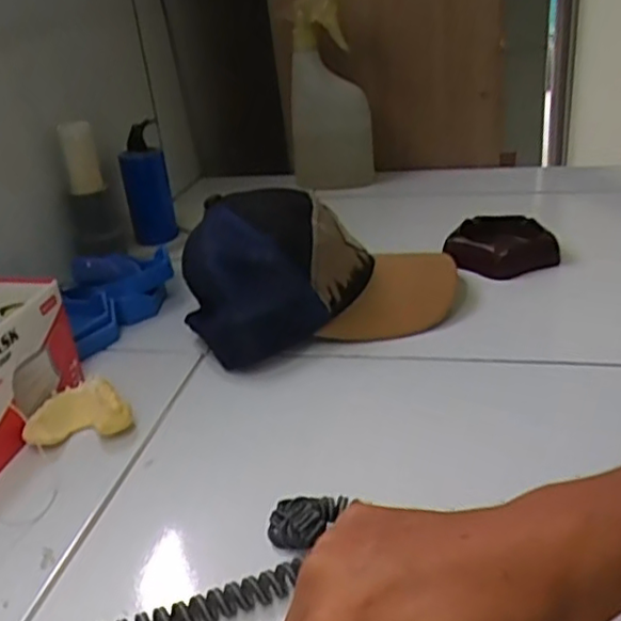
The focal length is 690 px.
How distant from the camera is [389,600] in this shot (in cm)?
23.3

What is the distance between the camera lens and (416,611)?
0.751 ft

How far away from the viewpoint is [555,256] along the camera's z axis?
2.164 ft

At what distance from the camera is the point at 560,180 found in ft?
2.967

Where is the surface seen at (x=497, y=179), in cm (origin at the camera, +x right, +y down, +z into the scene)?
(24.3, -17.0, 91.6)

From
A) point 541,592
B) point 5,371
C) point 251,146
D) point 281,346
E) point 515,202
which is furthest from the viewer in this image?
point 251,146

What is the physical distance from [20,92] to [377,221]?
486mm

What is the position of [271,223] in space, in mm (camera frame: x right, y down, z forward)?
(-31, -69, 555)

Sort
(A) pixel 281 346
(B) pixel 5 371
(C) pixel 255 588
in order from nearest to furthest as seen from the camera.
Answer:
(C) pixel 255 588, (B) pixel 5 371, (A) pixel 281 346

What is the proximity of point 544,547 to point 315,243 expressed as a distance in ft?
1.148

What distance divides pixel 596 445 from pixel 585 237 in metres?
0.547

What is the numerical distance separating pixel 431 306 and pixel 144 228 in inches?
14.32

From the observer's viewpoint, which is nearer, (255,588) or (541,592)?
(541,592)

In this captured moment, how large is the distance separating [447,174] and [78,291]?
53.2 centimetres

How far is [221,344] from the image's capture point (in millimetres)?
535

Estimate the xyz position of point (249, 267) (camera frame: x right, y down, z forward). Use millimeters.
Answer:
(-47, -33, 533)

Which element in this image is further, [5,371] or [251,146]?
[251,146]

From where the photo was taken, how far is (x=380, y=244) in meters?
0.996

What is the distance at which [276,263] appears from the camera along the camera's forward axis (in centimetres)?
53.8

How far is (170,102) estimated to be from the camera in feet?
3.221

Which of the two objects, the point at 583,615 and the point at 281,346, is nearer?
the point at 583,615

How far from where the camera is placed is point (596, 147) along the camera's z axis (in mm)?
955

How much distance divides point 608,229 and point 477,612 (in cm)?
88.9
